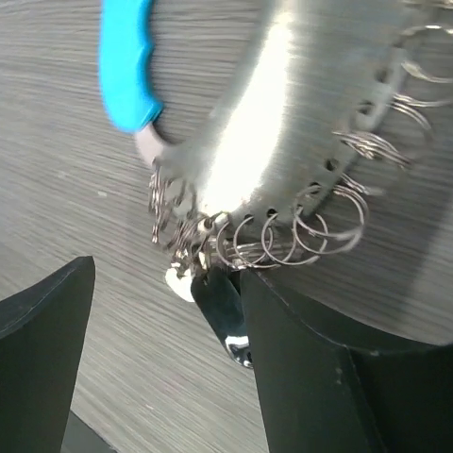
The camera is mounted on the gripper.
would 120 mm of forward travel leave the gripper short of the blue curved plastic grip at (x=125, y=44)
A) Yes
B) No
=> B) No
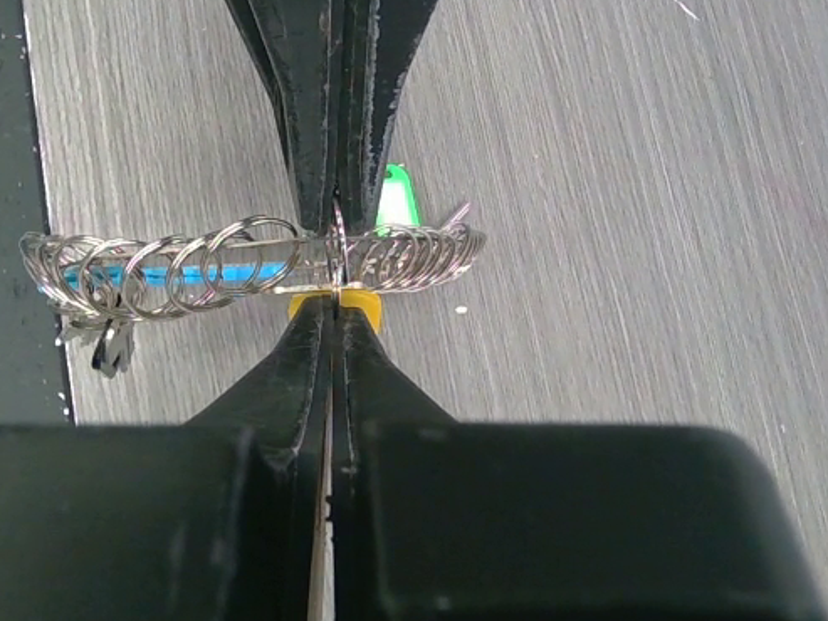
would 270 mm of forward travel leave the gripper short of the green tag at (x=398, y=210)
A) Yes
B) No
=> B) No
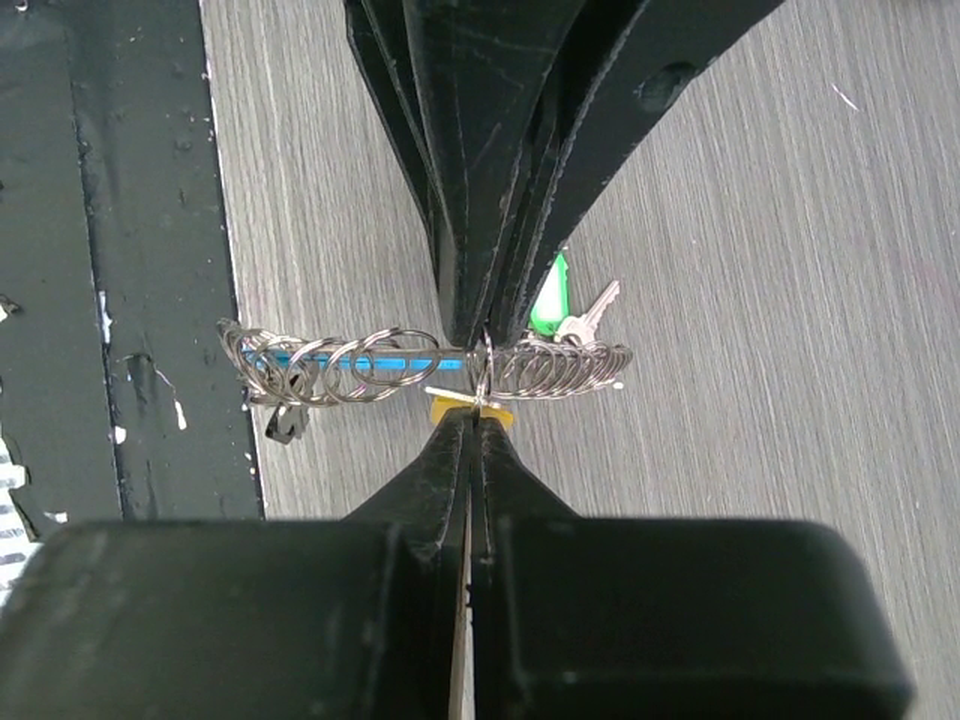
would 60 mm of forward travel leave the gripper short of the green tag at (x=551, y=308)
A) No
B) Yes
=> B) Yes
